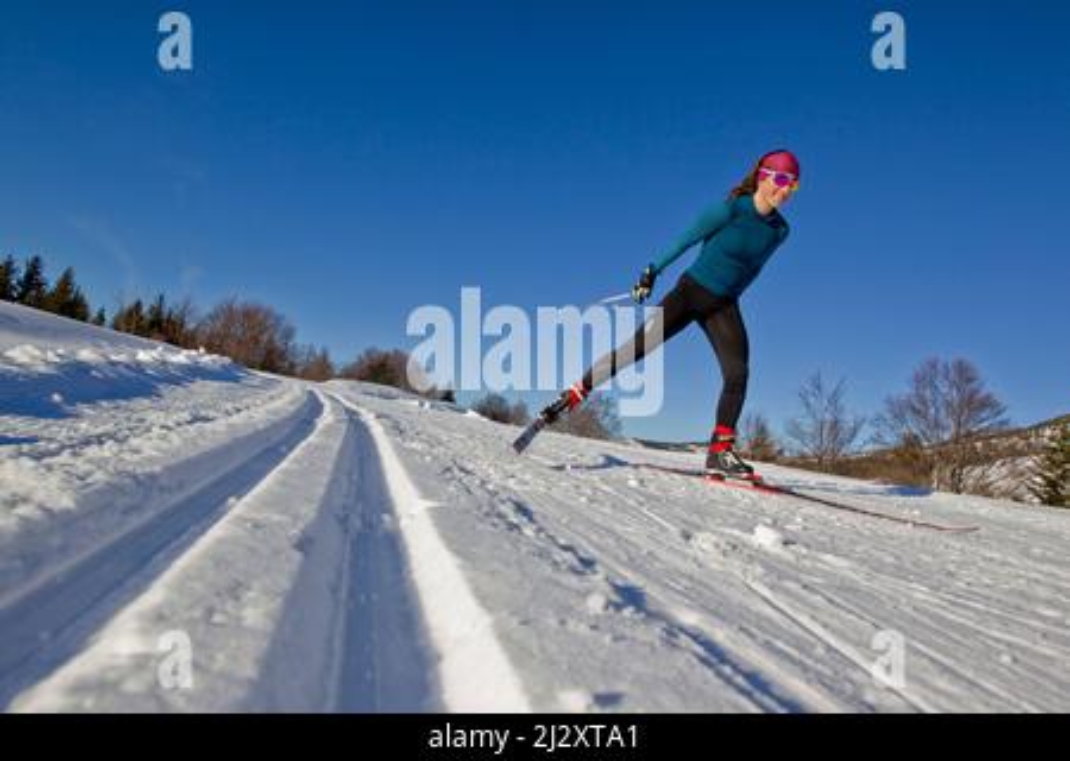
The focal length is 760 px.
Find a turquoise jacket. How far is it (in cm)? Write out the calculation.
Pixel: (728, 246)
Opposite edges: (655, 272), (783, 217)
Apparent size = sqrt((783 - 655)**2 + (272 - 217)**2) = 139 px
True size ~ 62.6 cm
Distance from the camera = focal length * true size / apparent size = 760 * 62.6 / 139 = 342.3 cm
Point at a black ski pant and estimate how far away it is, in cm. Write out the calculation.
Pixel: (678, 319)
Opposite edges: (595, 362), (750, 348)
Apparent size = sqrt((750 - 595)**2 + (362 - 348)**2) = 156 px
True size ~ 70.2 cm
Distance from the camera = focal length * true size / apparent size = 760 * 70.2 / 156 = 342.0 cm
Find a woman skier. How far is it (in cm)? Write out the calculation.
Pixel: (707, 300)
Opposite edges: (521, 448), (783, 151)
Apparent size = sqrt((783 - 521)**2 + (448 - 151)**2) = 396 px
True size ~ 178.1 cm
Distance from the camera = focal length * true size / apparent size = 760 * 178.1 / 396 = 341.8 cm
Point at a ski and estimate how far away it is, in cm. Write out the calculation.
Pixel: (800, 495)
Opposite edges: (628, 462), (978, 529)
Apparent size = sqrt((978 - 628)**2 + (529 - 462)**2) = 356 px
True size ~ 162.2 cm
Distance from the camera = focal length * true size / apparent size = 760 * 162.2 / 356 = 346.3 cm
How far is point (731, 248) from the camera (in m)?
3.42
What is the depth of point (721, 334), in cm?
345.0
